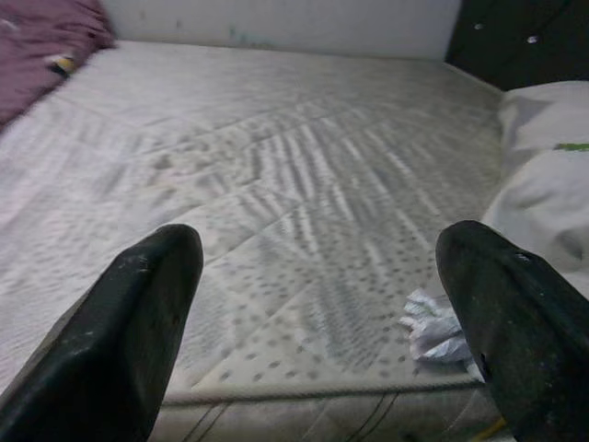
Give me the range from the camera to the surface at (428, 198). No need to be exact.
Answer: 58 cm
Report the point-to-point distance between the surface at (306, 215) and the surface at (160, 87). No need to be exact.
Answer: 60 cm
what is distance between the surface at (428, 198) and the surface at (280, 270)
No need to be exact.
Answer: 29 cm
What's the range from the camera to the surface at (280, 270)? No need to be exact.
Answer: 41 cm
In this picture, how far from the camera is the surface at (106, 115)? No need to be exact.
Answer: 72 cm
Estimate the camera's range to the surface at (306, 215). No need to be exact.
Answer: 50 cm
